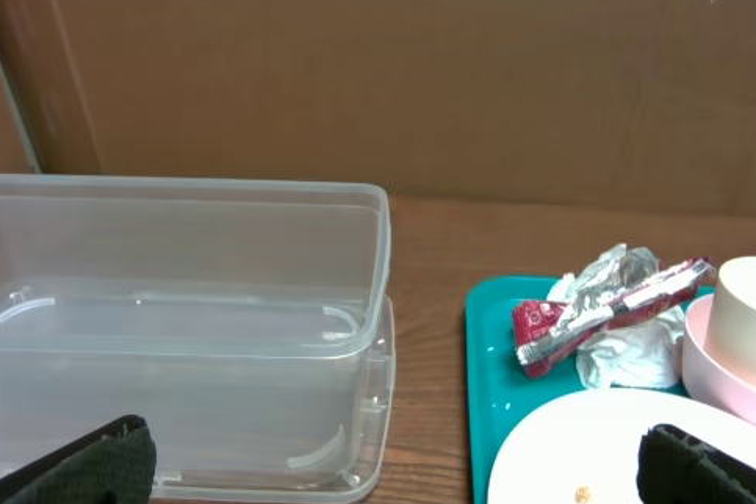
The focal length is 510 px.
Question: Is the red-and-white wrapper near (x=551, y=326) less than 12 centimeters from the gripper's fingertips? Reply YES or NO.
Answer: NO

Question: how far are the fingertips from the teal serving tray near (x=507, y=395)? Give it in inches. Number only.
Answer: 9.9

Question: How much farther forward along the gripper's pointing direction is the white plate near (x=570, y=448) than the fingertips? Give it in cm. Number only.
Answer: 13.9

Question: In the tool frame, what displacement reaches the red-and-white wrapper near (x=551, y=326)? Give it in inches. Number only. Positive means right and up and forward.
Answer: [3.9, -4.3, 8.2]

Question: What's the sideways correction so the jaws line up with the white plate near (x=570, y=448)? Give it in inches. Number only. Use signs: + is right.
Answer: 3.8

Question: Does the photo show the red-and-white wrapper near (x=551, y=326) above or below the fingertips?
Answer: above

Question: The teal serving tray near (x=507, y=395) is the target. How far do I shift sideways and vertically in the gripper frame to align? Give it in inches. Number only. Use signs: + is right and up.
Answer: [2.8, -5.9]

